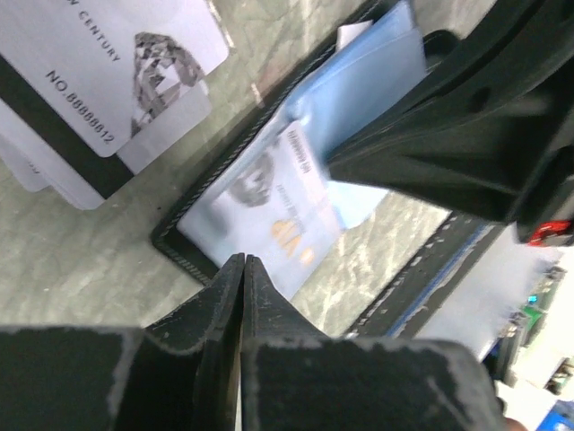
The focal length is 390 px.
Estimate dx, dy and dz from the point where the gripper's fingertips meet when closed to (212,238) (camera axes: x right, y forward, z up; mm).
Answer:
(-16, 14, 9)

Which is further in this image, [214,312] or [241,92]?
[241,92]

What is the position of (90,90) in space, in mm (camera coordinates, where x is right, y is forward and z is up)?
(-55, 104, 35)

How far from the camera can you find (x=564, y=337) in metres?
0.966

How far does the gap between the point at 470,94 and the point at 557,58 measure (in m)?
0.030

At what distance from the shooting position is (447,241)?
0.358m

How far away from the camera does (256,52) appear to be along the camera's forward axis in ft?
0.478

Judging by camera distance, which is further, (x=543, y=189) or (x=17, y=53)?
(x=543, y=189)

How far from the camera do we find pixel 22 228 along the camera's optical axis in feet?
0.385

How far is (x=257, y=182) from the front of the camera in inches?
6.54

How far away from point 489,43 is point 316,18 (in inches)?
2.54

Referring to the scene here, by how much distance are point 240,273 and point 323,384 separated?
0.089 metres

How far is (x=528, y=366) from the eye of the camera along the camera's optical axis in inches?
36.80

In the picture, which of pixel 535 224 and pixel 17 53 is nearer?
pixel 17 53

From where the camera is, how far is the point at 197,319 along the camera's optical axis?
8.3 cm

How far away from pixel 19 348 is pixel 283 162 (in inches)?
5.71

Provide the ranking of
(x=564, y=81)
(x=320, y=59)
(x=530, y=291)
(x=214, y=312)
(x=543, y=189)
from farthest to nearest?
(x=530, y=291), (x=320, y=59), (x=543, y=189), (x=564, y=81), (x=214, y=312)

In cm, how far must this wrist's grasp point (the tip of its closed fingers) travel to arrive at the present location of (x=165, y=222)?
3.6

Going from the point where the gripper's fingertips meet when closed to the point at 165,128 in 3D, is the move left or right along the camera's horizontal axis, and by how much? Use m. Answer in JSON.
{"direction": "left", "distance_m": 0.024}

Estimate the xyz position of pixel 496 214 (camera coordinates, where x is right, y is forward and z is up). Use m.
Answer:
(0.087, 0.165, 0.001)

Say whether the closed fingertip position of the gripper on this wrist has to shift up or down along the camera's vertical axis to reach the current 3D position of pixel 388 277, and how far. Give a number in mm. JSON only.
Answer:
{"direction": "down", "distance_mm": 31}

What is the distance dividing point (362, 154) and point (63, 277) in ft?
0.422

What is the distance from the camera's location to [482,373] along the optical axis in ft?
0.109

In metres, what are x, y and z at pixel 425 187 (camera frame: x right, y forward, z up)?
(0.062, 0.178, 0.013)

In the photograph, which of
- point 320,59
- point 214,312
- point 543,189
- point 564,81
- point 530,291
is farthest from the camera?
point 530,291

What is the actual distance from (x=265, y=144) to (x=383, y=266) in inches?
6.88

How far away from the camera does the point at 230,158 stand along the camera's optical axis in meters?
0.156
